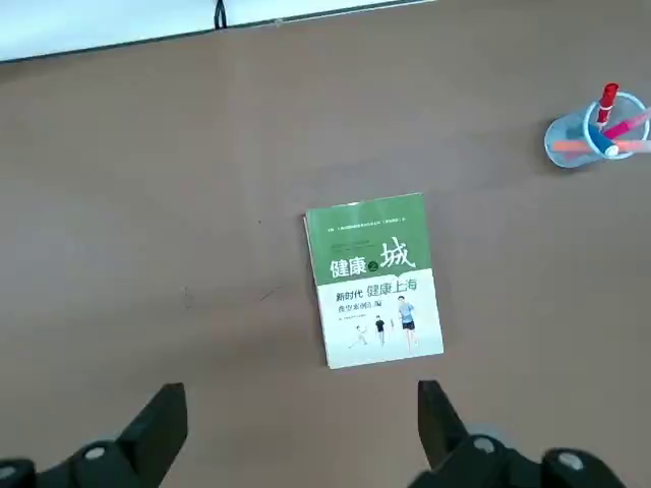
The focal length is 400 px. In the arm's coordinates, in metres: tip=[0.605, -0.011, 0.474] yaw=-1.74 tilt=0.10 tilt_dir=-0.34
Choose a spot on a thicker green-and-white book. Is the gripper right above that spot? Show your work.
Thicker green-and-white book: at (374, 280)
Where the gripper would land: (317, 278)
Gap right in the picture ~ 0.086 m
Gap up in the picture ~ -0.004 m
Picture right, in the arm's axes = (cos(yaw), sin(yaw)) = (cos(-1.74), sin(-1.74)) = (-0.168, -0.986)
Picture up, in the arm's axes = (-sin(yaw), cos(yaw)) = (0.986, -0.168)
Move = gap right * picture right + gap up * picture up = 0.086 * (-0.168, -0.986) + (-0.004) * (0.986, -0.168) = (-0.018, -0.084) m
Goal = tip + move = (0.605, -0.011) + (-0.018, -0.084) = (0.587, -0.095) m
Distance to move = sqrt((-0.018)**2 + (-0.084)**2) = 0.086 m
Lined up (within 0.02 m)? 0.086 >= 0.02, so no
